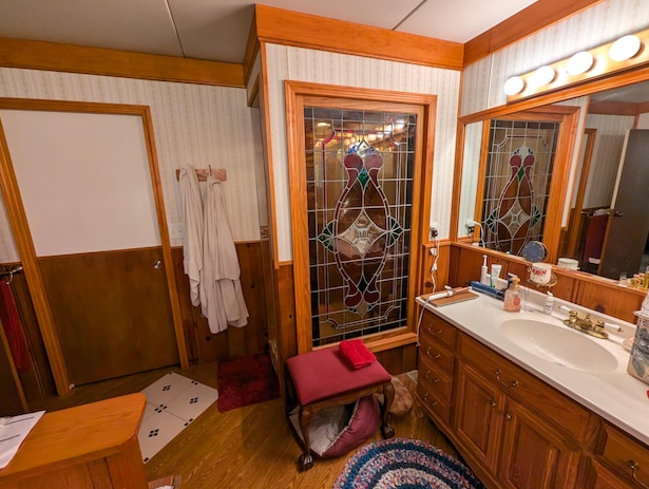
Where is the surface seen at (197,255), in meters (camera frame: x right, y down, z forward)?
(-1.01, 0.09, 2.31)

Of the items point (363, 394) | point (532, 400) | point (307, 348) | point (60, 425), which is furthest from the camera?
point (307, 348)

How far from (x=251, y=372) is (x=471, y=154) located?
2500 mm

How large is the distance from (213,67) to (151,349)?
2392 millimetres

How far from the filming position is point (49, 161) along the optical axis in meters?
2.07

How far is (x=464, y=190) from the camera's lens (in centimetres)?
216

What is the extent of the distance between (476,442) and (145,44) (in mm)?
3161

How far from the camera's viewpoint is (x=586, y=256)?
1.47m

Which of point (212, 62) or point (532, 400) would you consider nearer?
point (532, 400)

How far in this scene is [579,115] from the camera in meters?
1.44

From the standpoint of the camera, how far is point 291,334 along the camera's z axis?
1.98m

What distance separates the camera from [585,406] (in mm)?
981

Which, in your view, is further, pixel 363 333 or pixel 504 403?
pixel 363 333

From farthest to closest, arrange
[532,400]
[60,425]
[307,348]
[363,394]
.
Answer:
[307,348] → [363,394] → [532,400] → [60,425]

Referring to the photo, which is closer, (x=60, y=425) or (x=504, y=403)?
(x=60, y=425)

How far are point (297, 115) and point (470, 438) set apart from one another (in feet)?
6.83

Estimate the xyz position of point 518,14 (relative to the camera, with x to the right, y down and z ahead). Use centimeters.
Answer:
(110, -130, 163)

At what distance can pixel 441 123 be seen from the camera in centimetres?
208

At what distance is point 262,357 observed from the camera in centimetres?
272

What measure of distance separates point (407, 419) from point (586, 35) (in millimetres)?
2386

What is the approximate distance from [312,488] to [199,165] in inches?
91.9

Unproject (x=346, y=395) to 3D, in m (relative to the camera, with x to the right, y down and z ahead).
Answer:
(0.13, 0.85, 1.60)

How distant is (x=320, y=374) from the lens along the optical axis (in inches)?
65.5
